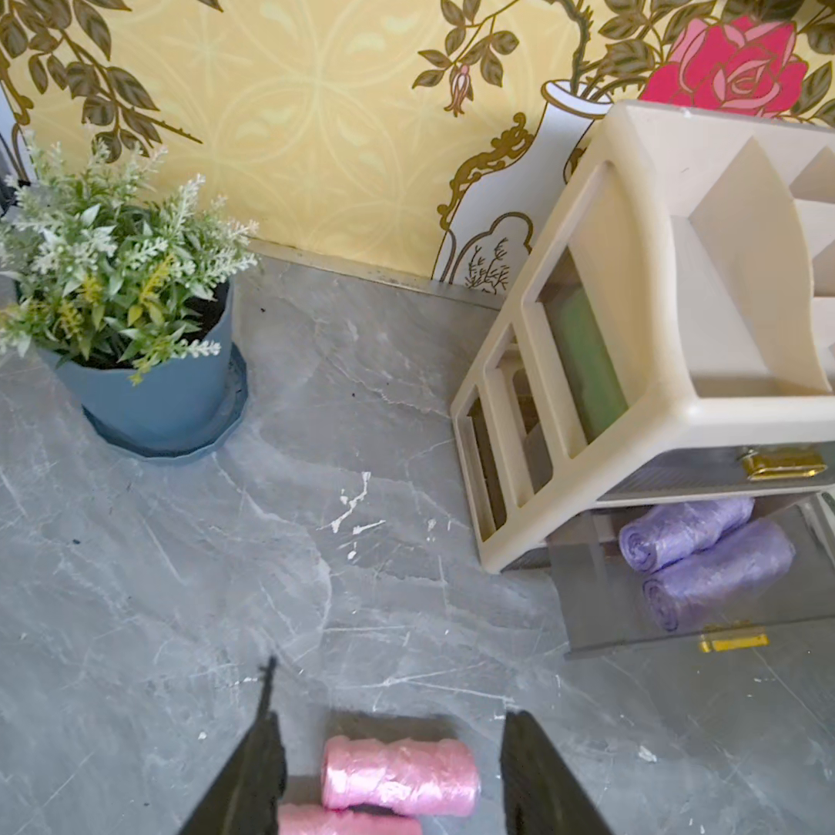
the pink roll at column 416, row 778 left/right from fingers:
Right: 1.9 centimeters
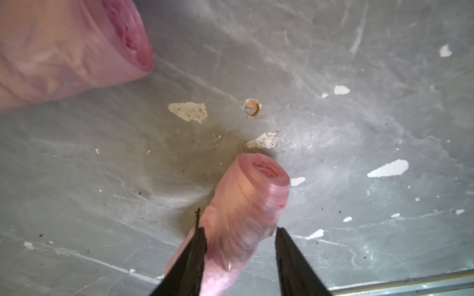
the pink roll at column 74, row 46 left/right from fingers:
Left: 5.4 centimeters
